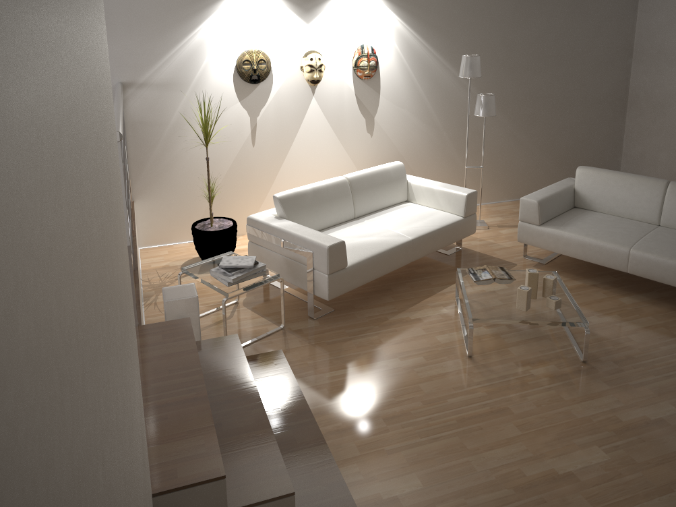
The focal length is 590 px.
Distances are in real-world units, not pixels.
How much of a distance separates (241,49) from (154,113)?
37.1 inches

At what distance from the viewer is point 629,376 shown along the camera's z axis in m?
3.55

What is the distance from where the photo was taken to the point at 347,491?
258 cm

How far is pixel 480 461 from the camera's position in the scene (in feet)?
9.67

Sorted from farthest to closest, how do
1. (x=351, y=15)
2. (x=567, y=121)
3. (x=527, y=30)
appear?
(x=567, y=121) > (x=527, y=30) > (x=351, y=15)

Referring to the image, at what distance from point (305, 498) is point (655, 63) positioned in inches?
234

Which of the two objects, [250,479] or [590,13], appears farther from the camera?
[590,13]

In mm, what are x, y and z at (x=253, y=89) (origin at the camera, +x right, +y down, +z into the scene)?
(-764, -1475, 5185)

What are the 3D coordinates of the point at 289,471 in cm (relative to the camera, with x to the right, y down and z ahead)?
(-21, 91, 268)

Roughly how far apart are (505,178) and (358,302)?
9.53ft

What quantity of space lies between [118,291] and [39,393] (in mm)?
789

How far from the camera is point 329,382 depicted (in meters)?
3.52

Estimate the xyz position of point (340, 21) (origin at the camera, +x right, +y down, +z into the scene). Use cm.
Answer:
(3, -214, 521)

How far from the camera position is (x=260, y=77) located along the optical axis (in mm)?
5122

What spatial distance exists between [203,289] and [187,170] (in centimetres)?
124

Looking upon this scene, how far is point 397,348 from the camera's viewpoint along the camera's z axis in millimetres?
3834

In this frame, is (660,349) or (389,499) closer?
(389,499)

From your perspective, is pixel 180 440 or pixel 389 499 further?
pixel 389 499

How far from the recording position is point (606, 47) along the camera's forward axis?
6.29 metres

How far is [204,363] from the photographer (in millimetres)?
3157

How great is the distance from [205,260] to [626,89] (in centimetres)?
526

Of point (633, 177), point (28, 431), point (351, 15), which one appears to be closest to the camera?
point (28, 431)

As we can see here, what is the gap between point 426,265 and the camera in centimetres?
499
